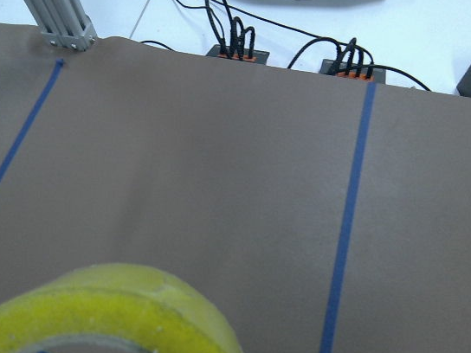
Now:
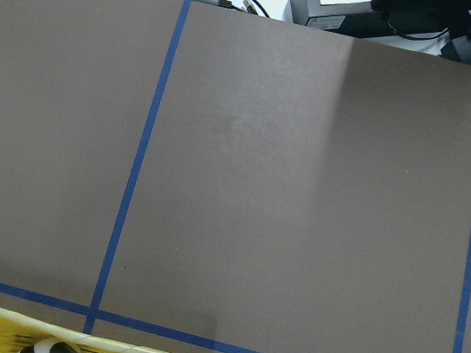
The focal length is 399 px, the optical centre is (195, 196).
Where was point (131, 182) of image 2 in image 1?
[335, 279]
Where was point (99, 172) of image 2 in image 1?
[294, 265]
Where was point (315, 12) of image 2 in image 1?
out of view
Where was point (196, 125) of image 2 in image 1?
[406, 212]
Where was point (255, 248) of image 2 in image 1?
out of view
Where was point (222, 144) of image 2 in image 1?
[444, 235]
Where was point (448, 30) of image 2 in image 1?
out of view
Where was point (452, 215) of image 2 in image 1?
out of view
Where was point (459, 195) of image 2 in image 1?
out of view
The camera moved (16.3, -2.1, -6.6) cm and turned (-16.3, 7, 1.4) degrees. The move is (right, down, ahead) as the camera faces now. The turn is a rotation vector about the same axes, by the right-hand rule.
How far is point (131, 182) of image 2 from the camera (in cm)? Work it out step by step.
In image 1: (335, 279)
Lens distortion: small
Without the rotation = (335, 279) rotated by (16.3, -7, -1.4) degrees = (281, 161)
Parallax in x = 281 - 131 = 150 px
Pixels from centre = 281 - 195 = 86 px
Depth = (focal length × move right - pixels from centre × move ahead) / parallax = (399 × 16.3 - 86 × (-6.6)) / 150 = (6503.7 - (-567.6)) / 150 = 7071.3 / 150 = 47.1 cm
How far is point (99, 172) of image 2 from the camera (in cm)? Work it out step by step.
In image 1: (294, 265)
Lens distortion: small
Without the rotation = (294, 265) rotated by (16.3, -7, -1.4) degrees = (243, 148)
Parallax in x = 243 - 99 = 144 px
Pixels from centre = 243 - 195 = 48 px
Depth = (focal length × move right - pixels from centre × move ahead) / parallax = (399 × 16.3 - 48 × (-6.6)) / 144 = (6503.7 - (-316.8)) / 144 = 6820.5 / 144 = 47.4 cm
